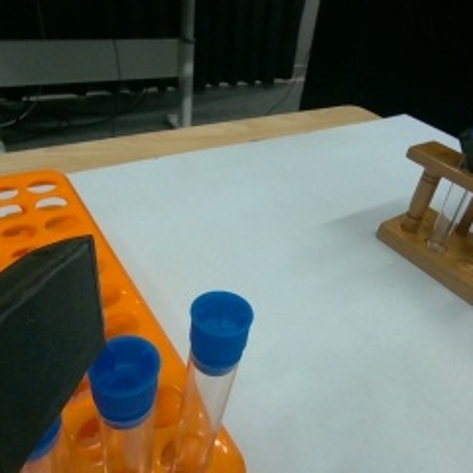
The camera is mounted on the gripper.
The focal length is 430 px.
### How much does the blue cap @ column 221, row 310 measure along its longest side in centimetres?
2.2 centimetres.

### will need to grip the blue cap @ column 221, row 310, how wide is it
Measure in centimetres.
1.4 centimetres.

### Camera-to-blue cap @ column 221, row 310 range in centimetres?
11.3 centimetres.

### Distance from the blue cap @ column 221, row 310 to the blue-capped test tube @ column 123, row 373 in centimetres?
2.8 centimetres.

